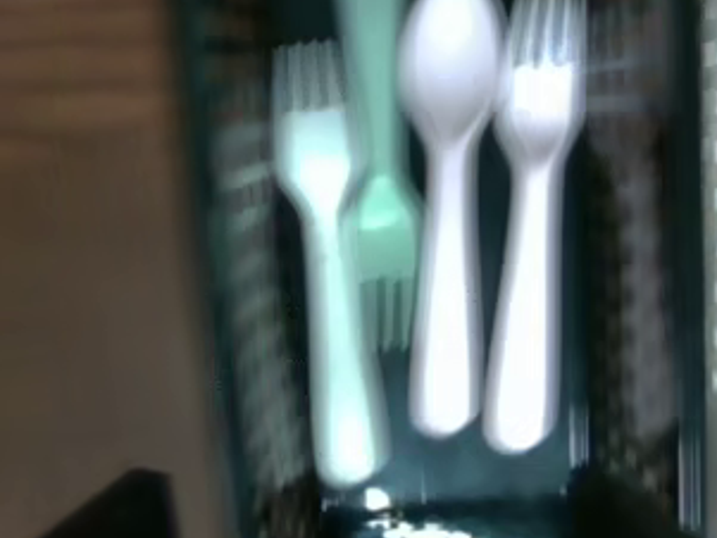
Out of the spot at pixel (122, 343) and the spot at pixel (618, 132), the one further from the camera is the spot at pixel (122, 343).
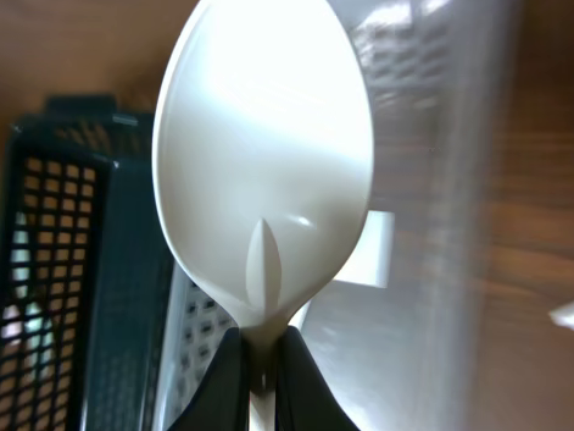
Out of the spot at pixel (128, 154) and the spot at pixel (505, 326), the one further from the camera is the spot at pixel (128, 154).
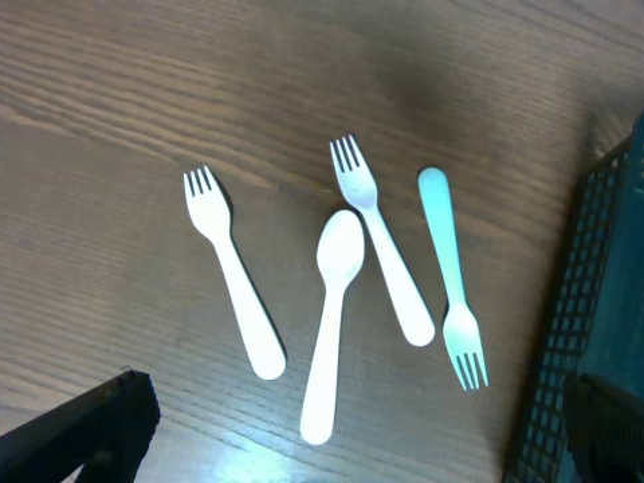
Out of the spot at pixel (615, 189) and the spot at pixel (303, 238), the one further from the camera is the spot at pixel (303, 238).
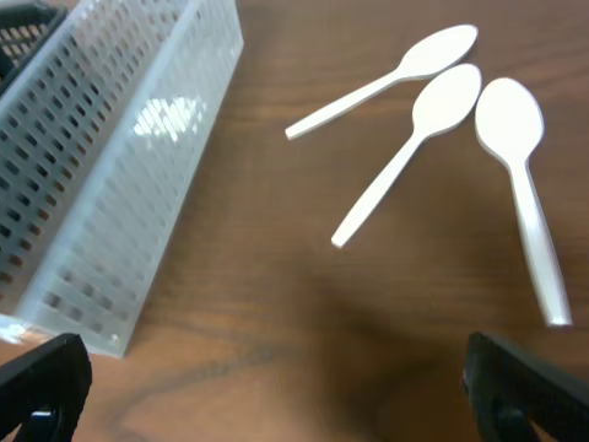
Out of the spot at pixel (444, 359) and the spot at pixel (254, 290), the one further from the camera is the spot at pixel (254, 290).
